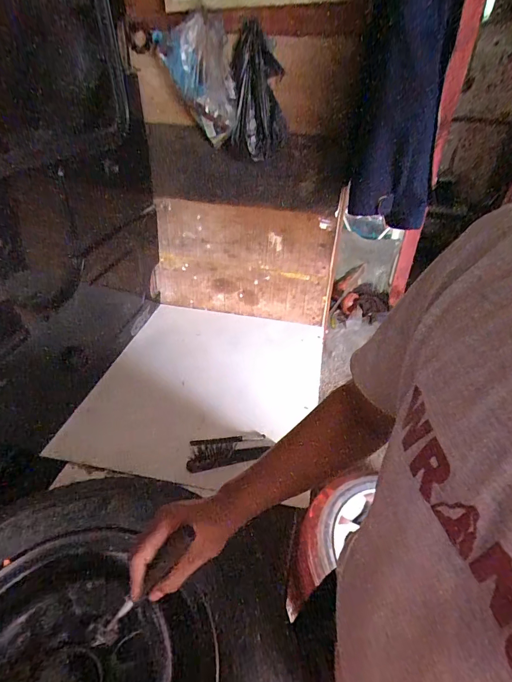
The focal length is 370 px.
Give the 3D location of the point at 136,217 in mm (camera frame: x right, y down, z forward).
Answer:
(-327, -338, 1018)

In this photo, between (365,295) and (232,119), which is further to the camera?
(365,295)

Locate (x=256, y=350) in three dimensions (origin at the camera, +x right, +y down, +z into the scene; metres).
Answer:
(0.002, 0.029, 1.107)

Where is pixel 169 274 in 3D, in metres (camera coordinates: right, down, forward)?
(-0.278, -0.213, 1.201)

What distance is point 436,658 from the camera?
8.84 inches

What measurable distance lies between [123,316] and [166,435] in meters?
0.41

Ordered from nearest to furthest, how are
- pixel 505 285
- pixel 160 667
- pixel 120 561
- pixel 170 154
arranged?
pixel 505 285
pixel 160 667
pixel 120 561
pixel 170 154

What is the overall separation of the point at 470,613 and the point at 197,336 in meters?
1.00

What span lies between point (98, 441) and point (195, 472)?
225 millimetres

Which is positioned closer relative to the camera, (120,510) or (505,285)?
(505,285)

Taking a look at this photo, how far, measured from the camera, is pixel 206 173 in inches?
43.21

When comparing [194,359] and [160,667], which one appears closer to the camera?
[160,667]

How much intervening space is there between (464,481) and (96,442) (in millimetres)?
759

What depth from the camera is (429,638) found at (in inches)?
9.11

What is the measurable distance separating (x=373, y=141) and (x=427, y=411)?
740 millimetres

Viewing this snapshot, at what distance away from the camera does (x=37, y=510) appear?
541mm

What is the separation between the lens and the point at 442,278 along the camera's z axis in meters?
0.27

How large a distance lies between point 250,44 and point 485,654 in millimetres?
994

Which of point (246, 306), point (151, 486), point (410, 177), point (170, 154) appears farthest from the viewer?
point (246, 306)

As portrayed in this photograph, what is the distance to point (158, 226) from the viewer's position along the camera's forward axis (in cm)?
109.6

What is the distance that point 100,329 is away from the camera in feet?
3.30

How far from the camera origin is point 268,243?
3.517 feet

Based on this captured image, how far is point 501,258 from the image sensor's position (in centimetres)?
23.8
